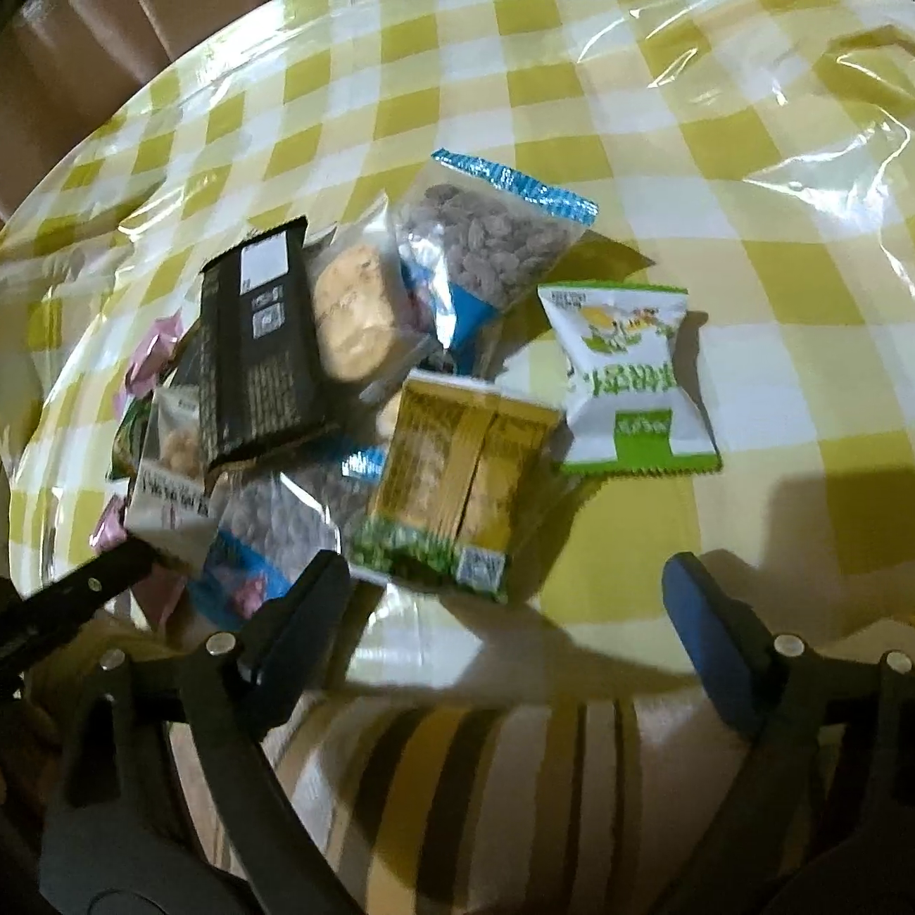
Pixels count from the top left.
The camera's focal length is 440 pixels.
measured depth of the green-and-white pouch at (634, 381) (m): 0.13
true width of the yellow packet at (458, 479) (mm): 44
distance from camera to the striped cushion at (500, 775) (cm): 8
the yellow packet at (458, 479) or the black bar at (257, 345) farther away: black bar
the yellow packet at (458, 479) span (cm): 7
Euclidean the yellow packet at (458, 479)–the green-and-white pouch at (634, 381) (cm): 6
